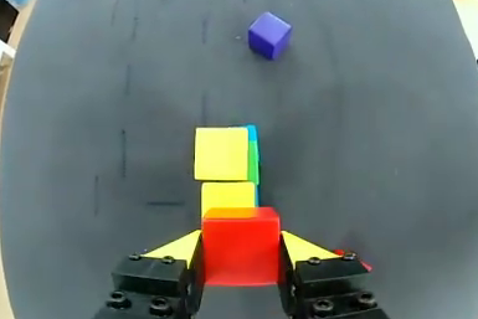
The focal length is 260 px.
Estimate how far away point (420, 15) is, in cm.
27.0
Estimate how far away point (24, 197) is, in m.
0.233
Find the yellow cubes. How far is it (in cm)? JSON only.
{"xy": [222, 154], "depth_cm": 15.0}
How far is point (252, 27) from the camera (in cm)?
23.3
